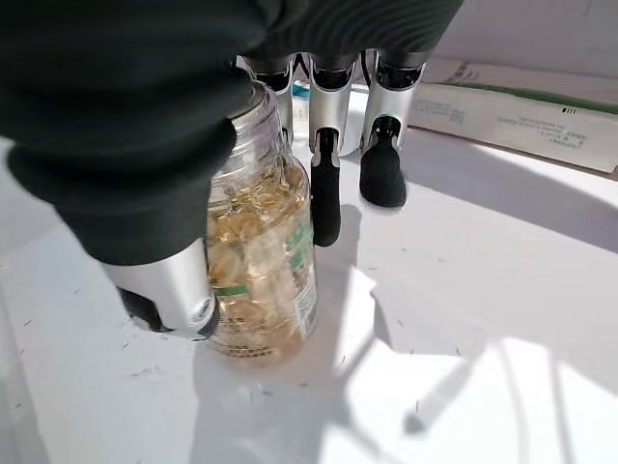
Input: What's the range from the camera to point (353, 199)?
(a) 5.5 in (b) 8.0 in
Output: b
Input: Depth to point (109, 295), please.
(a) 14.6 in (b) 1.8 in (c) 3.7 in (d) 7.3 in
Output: d
